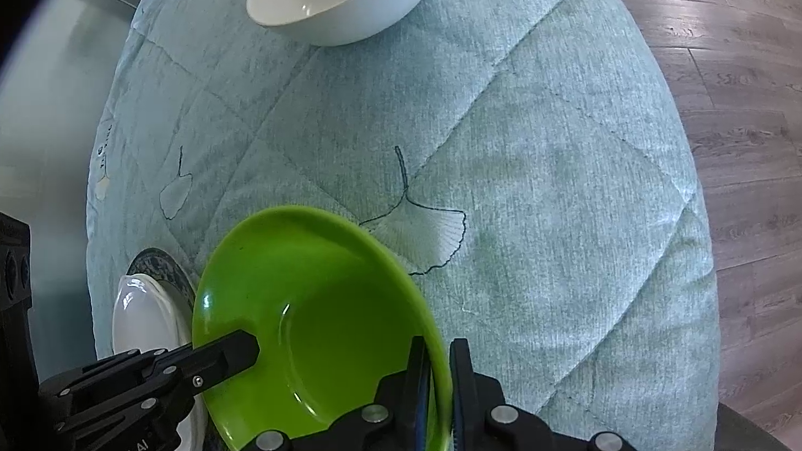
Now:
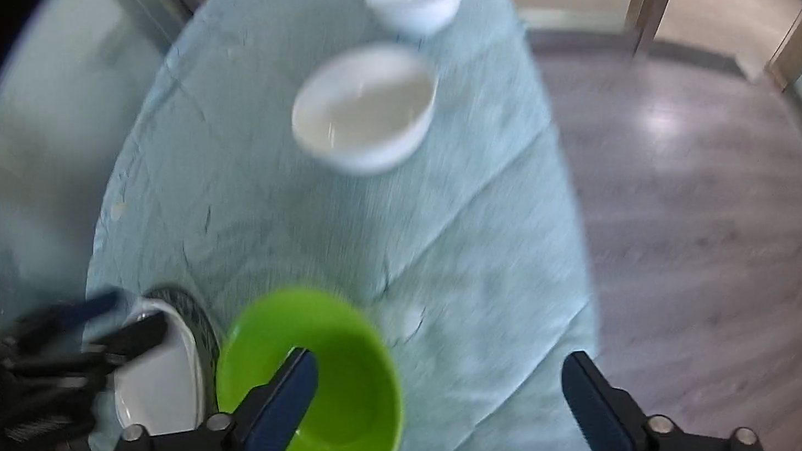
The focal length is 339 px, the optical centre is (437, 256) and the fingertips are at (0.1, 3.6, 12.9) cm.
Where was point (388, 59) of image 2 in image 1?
out of view
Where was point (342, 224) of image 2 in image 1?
[333, 115]
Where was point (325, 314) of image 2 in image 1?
[315, 238]
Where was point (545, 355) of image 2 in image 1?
[653, 270]
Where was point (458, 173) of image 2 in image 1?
[486, 22]
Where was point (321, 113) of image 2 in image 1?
out of view
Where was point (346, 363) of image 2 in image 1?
[357, 312]
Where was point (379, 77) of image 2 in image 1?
out of view
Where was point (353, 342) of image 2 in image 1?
[360, 275]
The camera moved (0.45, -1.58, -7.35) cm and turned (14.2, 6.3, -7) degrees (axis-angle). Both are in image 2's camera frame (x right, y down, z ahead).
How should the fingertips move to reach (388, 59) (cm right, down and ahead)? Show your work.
Match in image 1: out of view, so can't triangulate
Depth by eye ~ 23.4 cm
Right of the camera ~ -4.0 cm
Down from the camera ~ -15.6 cm
From the fingertips = (right, down, depth) - fingertips = (-4.0, -15.6, 23.4) - (0.1, 3.6, 12.9) = (-4.1, -19.2, 10.5) cm
Between the fingers? no
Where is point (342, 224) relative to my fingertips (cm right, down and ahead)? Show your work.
Match in image 1: (333, 115)
Lens distortion: too large to triangulate
Depth by eye ~ 23.8 cm
Right of the camera ~ -6.9 cm
Down from the camera ~ -2.3 cm
From the fingertips = (right, down, depth) - fingertips = (-6.9, -2.3, 23.8) - (0.1, 3.6, 12.9) = (-7.0, -5.9, 10.9) cm
Between the fingers? no
